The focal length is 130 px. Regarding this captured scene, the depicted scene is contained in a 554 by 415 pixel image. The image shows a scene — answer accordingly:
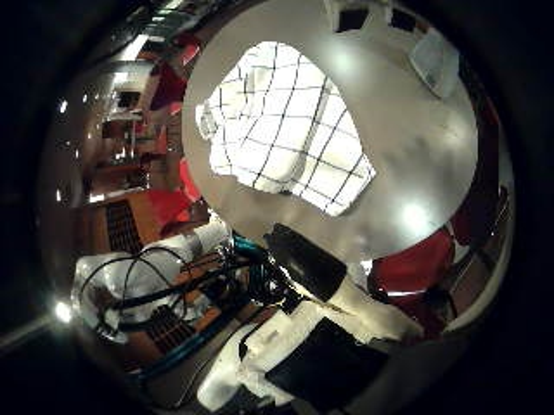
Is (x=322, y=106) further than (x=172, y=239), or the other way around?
(x=172, y=239)

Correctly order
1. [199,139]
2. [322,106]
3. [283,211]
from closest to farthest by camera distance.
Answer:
[322,106] → [283,211] → [199,139]

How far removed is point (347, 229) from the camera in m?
0.224

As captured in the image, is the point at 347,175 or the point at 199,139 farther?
the point at 199,139

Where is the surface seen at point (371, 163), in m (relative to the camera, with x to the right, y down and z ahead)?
(0.159, -0.068, 0.181)

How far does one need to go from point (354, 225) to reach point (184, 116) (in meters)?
0.691

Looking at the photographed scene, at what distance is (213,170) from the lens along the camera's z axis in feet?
1.163

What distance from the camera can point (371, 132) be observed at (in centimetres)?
16.8

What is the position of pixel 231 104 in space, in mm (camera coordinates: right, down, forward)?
(-101, -233, 251)

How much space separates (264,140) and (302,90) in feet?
0.371

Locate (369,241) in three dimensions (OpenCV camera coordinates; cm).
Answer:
(17.6, 6.8, 20.6)

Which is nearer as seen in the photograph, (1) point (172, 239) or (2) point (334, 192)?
(2) point (334, 192)

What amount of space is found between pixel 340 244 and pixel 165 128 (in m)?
2.315

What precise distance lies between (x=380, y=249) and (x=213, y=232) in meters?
0.491

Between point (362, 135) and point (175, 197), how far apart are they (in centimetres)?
136.8

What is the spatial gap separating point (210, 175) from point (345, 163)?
368 millimetres

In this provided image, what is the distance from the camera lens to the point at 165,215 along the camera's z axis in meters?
0.841

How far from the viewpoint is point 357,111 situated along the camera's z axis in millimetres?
169

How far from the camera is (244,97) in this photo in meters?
0.234

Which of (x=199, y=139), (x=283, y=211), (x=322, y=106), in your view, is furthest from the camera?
(x=199, y=139)

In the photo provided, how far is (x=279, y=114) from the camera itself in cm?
20.5

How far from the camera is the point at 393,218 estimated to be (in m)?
0.177

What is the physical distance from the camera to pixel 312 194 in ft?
0.786
